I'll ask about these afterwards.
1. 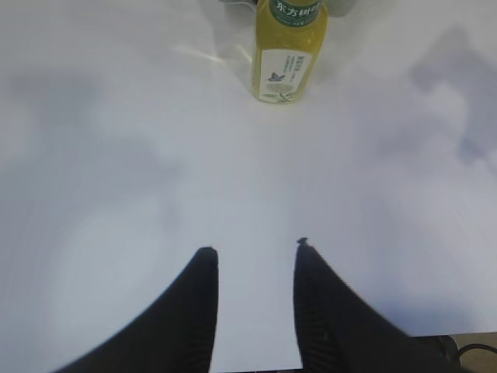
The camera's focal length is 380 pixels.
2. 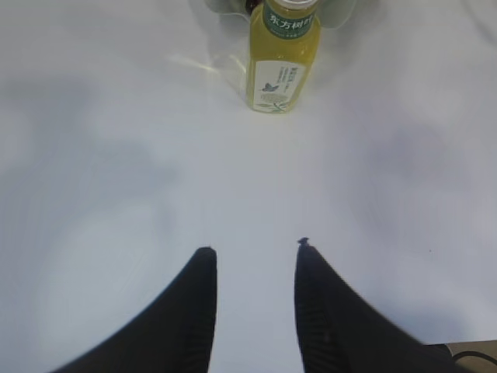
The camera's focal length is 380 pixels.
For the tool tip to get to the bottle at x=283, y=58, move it 0.03 m right, 0.05 m up and 0.24 m forward.
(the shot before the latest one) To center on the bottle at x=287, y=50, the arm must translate right.
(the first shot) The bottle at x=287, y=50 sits 0.33 m from the camera.
